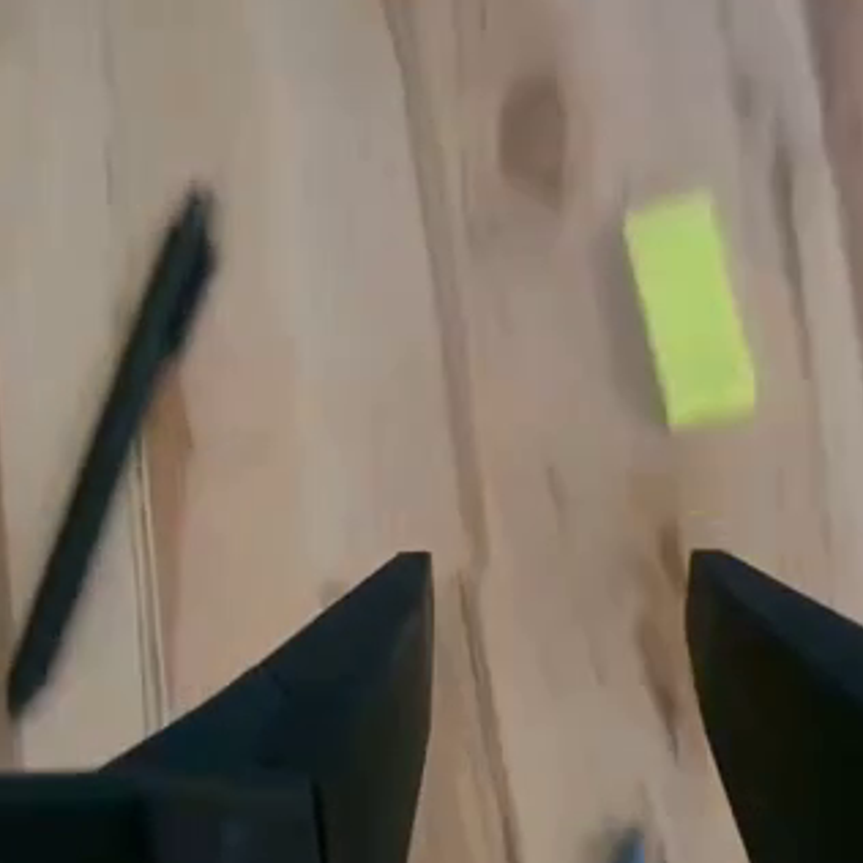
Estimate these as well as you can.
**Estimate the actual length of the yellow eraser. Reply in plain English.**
Based on the photo, the length of the yellow eraser is estimated at 5.1 centimetres.

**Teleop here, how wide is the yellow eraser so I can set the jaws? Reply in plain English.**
The real-world width of the yellow eraser is close to 1.9 centimetres.

